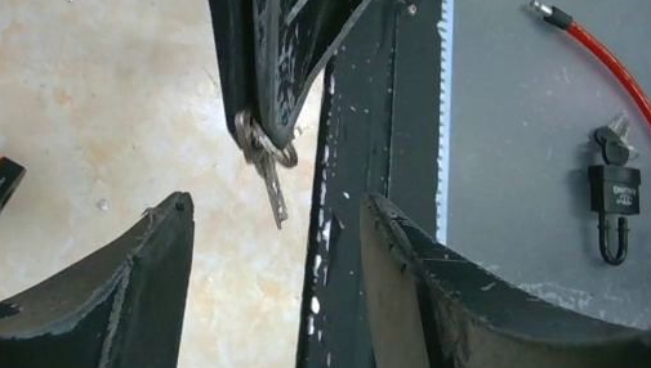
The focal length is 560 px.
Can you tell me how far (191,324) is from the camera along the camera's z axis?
41.1cm

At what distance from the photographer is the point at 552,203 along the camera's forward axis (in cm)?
58.8

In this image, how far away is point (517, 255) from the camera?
55.8cm

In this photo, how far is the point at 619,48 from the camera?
67.4 centimetres

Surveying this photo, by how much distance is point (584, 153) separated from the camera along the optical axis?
62.0cm

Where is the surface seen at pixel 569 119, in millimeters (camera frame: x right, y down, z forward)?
(259, -71, 617)

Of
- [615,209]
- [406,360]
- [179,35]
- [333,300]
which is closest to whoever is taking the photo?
[406,360]

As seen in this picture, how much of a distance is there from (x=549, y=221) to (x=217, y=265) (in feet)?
1.13

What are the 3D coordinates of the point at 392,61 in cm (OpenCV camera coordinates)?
(6.1, -11.5, 52.0)

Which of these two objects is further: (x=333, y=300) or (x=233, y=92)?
(x=333, y=300)

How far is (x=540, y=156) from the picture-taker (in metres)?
0.59

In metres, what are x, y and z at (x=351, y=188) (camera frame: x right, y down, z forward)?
(0.021, 0.003, 0.485)

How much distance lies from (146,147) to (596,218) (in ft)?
1.54

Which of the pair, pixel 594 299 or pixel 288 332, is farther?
pixel 594 299

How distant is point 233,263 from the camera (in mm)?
431

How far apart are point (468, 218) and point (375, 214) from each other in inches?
16.80

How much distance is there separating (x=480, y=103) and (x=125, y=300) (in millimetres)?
524

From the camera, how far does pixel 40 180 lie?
37.2 cm

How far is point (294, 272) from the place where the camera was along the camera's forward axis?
1.489ft

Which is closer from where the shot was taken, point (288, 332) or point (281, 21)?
point (281, 21)

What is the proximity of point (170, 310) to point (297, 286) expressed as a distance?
0.34 meters

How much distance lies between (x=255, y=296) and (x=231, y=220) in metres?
0.06

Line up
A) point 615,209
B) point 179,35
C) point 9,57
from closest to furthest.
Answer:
point 9,57 → point 179,35 → point 615,209
